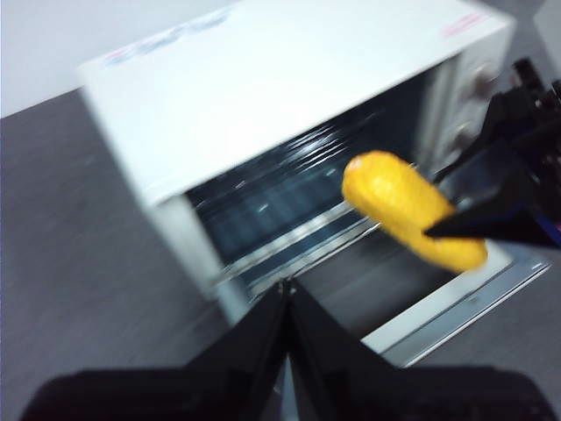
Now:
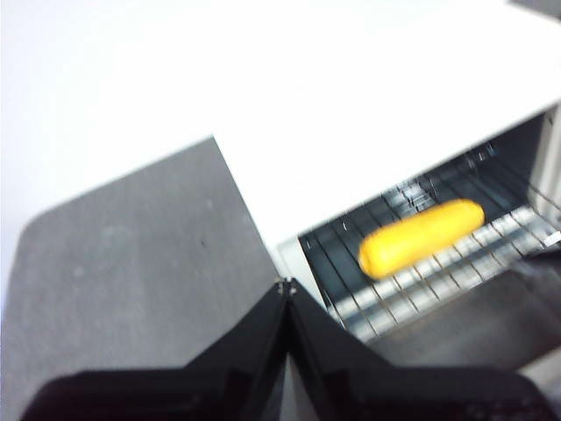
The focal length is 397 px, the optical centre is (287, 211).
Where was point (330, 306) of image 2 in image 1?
[229, 265]
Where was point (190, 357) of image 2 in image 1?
[71, 329]
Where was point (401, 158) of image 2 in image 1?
[294, 110]
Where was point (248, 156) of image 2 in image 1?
[127, 103]
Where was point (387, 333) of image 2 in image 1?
hidden
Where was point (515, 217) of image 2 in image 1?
hidden
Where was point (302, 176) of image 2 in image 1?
[190, 127]
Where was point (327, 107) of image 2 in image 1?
[217, 52]
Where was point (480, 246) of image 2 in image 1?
hidden
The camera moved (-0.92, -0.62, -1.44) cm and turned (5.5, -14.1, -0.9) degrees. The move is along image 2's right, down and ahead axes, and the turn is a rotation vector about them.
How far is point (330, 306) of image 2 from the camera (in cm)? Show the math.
Same point in image 1: (229, 265)
Lens distortion: small
Without the rotation = (229, 265) rotated by (-5.5, 14.1, 0.9) degrees = (326, 304)
Disparity in x = 326 - 330 = -4 px, too small to triangulate
Depth ≈ 42.3 cm
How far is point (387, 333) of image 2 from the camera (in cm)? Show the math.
Same point in image 1: hidden, so can't triangulate
Depth ≈ 44.8 cm
